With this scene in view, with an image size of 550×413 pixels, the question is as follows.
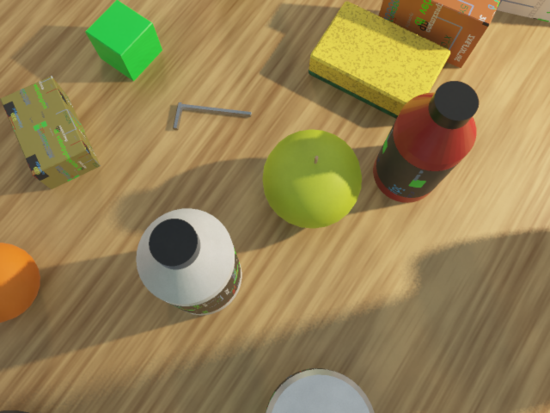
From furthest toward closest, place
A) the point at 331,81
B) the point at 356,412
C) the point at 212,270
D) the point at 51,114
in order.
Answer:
the point at 331,81, the point at 51,114, the point at 356,412, the point at 212,270

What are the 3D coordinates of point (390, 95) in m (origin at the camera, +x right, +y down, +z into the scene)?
(0.106, -0.101, 0.450)

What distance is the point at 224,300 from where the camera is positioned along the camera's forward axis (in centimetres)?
39.2

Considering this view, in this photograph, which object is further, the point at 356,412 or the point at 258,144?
the point at 258,144

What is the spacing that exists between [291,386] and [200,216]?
148 millimetres

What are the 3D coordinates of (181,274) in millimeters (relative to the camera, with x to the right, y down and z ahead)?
(-60, 44, 316)

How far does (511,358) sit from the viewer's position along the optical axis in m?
0.413

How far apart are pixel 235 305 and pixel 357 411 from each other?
130mm

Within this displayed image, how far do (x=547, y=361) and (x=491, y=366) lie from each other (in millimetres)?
48

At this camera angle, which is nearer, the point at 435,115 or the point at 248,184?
the point at 435,115

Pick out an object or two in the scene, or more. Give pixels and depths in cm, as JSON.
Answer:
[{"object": "hex key", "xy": [204, 109], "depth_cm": 47.4}, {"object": "bottle", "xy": [427, 142], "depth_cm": 35.3}, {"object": "box", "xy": [443, 22], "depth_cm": 45.0}, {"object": "sponge", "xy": [375, 59], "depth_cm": 45.9}]

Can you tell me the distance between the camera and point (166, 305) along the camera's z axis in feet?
1.394

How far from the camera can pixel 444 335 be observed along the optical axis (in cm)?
41.8

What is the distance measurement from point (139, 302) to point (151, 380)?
66 mm

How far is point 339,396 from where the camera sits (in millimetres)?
371

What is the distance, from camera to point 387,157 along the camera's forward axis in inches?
16.02

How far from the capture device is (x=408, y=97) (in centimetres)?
44.8

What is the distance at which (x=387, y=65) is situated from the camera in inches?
18.02
